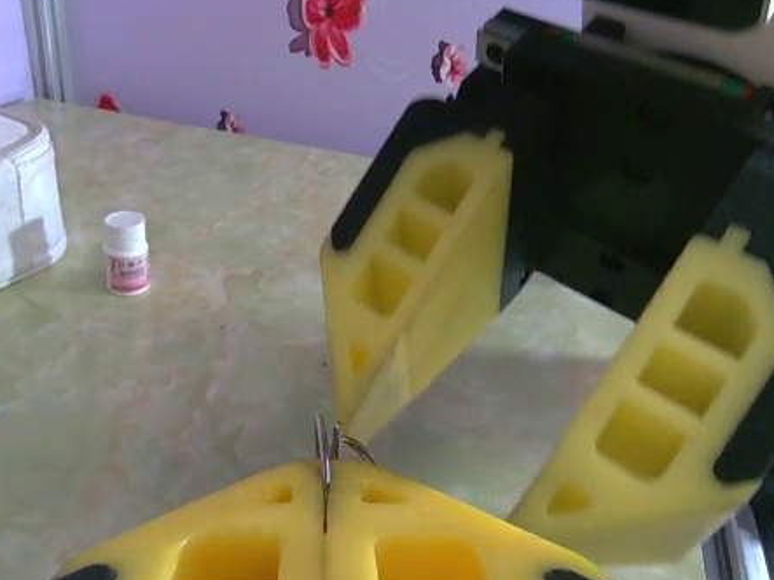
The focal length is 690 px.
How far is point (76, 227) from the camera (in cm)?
53.8
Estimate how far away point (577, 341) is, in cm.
43.6
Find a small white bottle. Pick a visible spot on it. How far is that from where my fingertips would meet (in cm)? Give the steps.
Where the fingertips would meet: at (326, 453), depth ≈ 9.5 cm
Small white bottle: at (126, 226), depth ≈ 43.6 cm
Ahead = object depth - fingertip depth = 43.6 - 9.5 = 34.1 cm
Right of the fingertips ≈ -12.3 cm
Down from the fingertips ≈ -3.8 cm
Total distance = sqrt(ahead^2 + right^2 + down^2) = sqrt(34.1^2 + (-12.3)^2 + (-3.8)^2) = 36.4 cm
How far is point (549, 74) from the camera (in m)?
0.14
